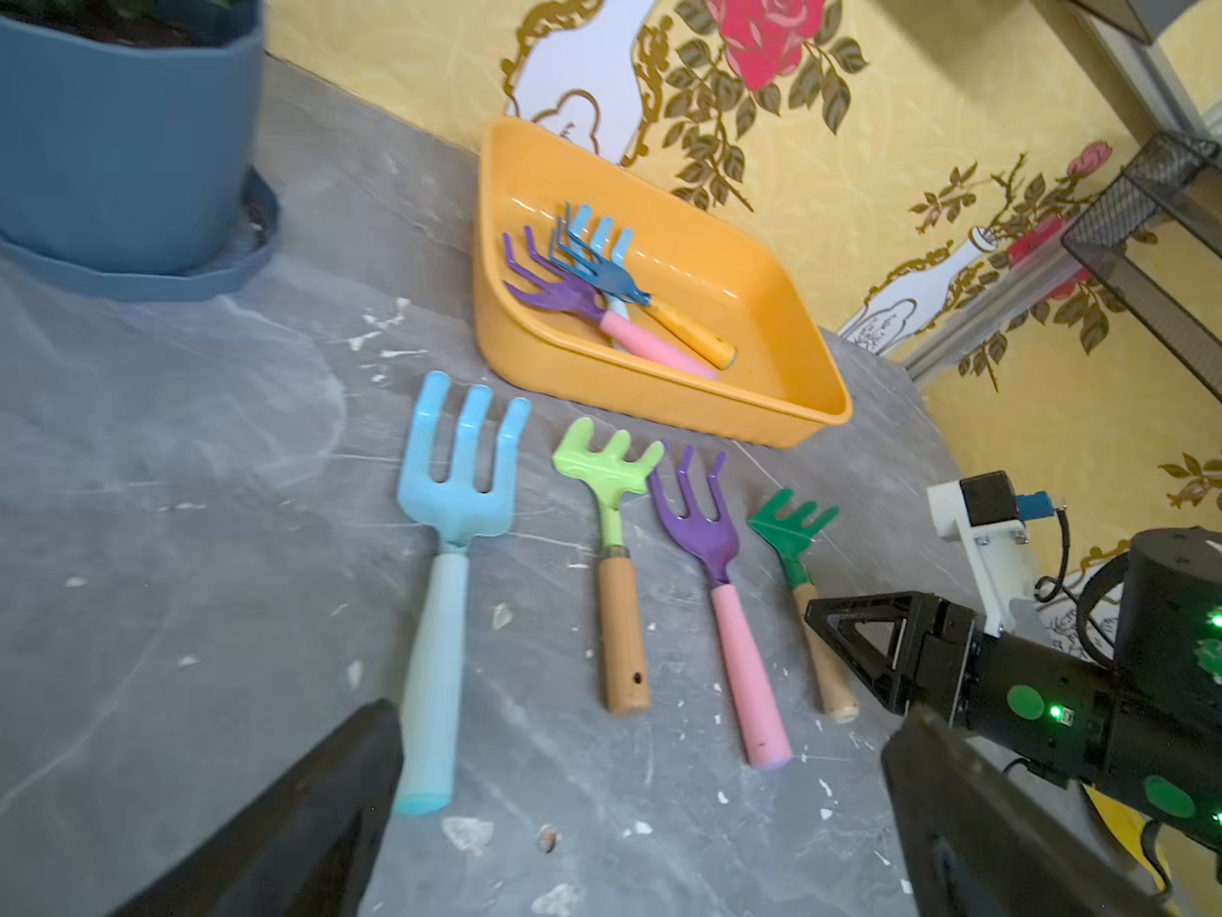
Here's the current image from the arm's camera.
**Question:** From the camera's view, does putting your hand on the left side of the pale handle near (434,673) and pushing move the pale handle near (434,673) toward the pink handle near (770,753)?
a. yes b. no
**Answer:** a

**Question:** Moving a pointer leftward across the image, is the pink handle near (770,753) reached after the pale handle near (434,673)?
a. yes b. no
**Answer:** b

